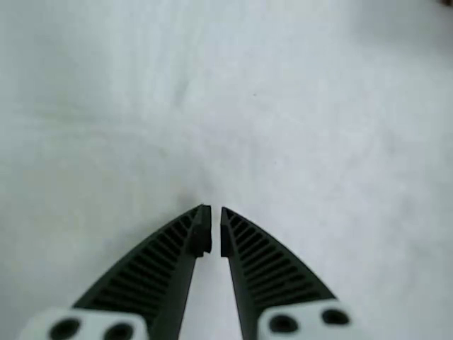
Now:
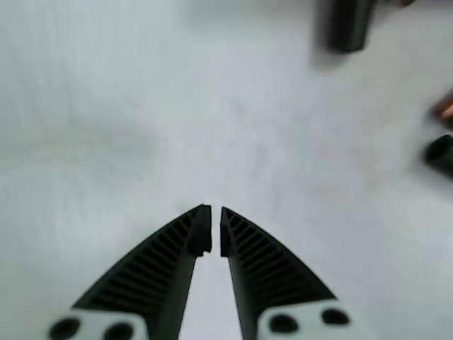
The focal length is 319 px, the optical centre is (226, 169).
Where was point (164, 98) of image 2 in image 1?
[302, 101]
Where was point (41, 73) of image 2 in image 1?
[157, 27]
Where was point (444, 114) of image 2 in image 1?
out of view
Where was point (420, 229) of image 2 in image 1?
out of view
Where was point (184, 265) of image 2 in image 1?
on the gripper
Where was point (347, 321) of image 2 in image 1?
on the gripper
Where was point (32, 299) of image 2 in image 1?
[28, 316]
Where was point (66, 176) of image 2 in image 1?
[140, 163]
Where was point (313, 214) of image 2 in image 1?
[450, 308]
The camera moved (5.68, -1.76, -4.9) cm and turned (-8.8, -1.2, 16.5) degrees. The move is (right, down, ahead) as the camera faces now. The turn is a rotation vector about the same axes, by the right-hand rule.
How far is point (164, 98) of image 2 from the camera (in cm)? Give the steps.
Match in image 1: (302, 101)
Lens distortion: small
Corrected for the turn = (302, 101) rotated by (8.8, 1.2, -16.5) degrees = (282, 27)
Disparity in x = 282 - 164 = 118 px
Pixels from centre = 282 - 226 = 56 px
Depth = (focal length * move right - pixels from centre * move ahead) / disparity = (319 * 5.68 - 56 * (-4.9)) / 118 = (1811.92 - (-274.4)) / 118 = 2086.32 / 118 = 17.7 cm
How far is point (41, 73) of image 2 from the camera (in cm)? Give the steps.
Match in image 1: (157, 27)
Lens distortion: small
Corrected for the turn = (157, 27) rotated by (8.8, 1.2, -16.5) degrees = (111, -7)
Disparity in y = -7 - 73 = -80 px
Pixels from centre = -7 - 169 = -176 px
Depth = (focal length * move down - pixels from centre * move ahead) / disparity = (319 * (-1.76) - (-176) * (-4.9)) / (-80) = (-561.44 - 862.4) / (-80) = -1423.84 / (-80) = 17.8 cm
